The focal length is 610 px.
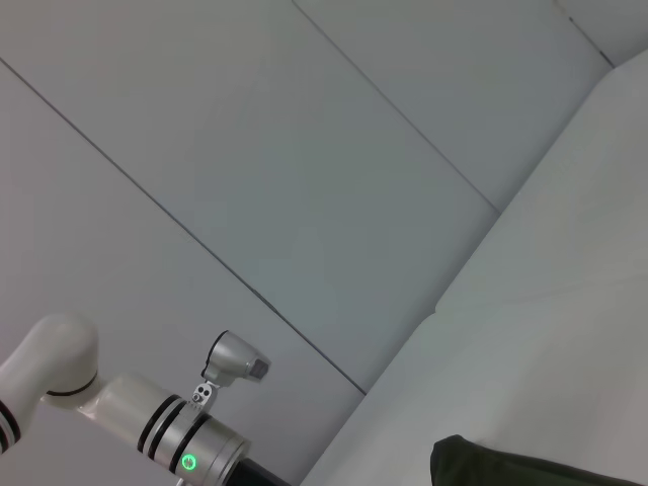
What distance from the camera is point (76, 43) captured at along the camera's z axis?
0.875 meters

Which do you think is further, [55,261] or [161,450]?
[55,261]

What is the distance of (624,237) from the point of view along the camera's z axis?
645 millimetres

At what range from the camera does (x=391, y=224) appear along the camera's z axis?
38.51 inches

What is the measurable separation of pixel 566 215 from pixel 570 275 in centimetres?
15.8

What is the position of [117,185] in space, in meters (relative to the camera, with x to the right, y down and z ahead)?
(-0.295, -0.083, 0.860)

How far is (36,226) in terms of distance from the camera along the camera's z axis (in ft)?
2.692

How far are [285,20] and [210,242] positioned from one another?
377 millimetres

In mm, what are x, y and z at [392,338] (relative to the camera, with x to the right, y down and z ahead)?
(96, 144, 947)

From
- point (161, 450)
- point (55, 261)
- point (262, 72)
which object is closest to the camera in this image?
point (161, 450)

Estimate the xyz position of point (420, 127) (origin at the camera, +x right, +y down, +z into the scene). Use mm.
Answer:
(151, -197, 1022)

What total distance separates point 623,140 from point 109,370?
75.7 cm

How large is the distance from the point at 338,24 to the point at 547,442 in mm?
746

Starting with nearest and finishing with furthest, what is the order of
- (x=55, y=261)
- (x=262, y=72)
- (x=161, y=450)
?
1. (x=161, y=450)
2. (x=55, y=261)
3. (x=262, y=72)

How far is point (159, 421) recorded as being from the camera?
54.1 cm

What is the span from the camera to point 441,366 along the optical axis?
0.772m

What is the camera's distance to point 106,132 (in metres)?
0.867

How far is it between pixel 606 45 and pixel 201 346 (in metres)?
0.891

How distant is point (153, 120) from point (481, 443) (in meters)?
0.623

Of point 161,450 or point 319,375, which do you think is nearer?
point 161,450

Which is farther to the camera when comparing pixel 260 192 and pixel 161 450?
pixel 260 192

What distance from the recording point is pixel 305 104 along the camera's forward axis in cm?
96.5

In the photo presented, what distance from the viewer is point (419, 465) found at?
2.086ft
